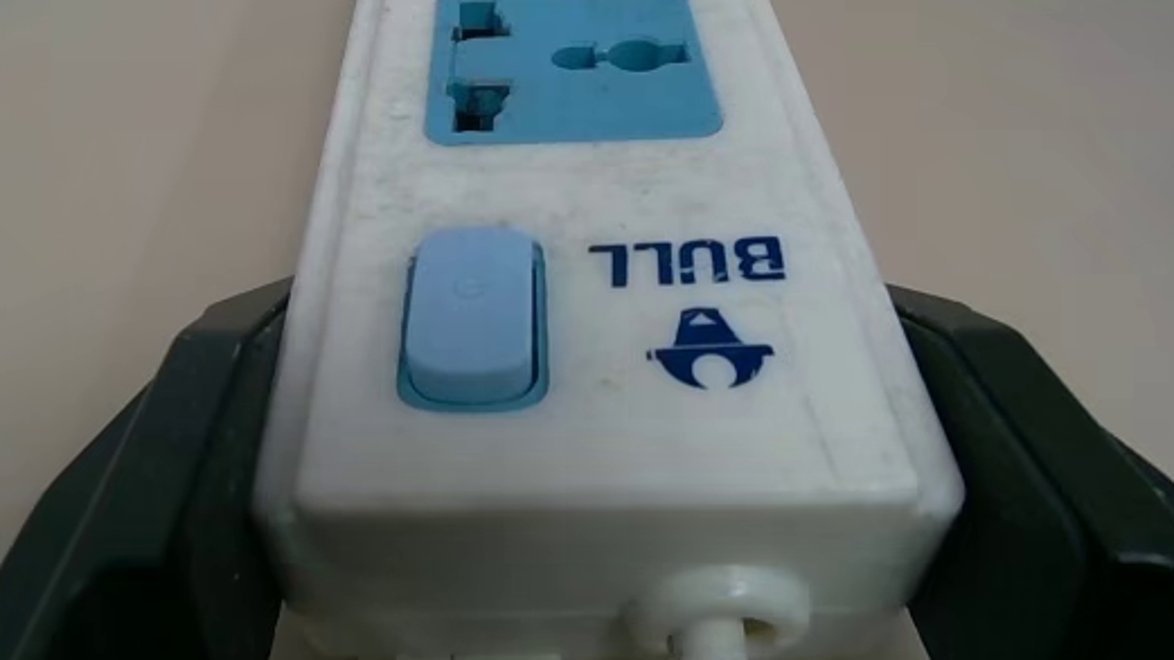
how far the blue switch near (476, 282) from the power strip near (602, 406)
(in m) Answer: 0.015 metres
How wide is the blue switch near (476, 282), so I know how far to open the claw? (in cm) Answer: 1.1 centimetres
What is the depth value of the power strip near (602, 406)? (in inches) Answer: 2.8 inches
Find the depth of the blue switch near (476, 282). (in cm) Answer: 7.6 centimetres
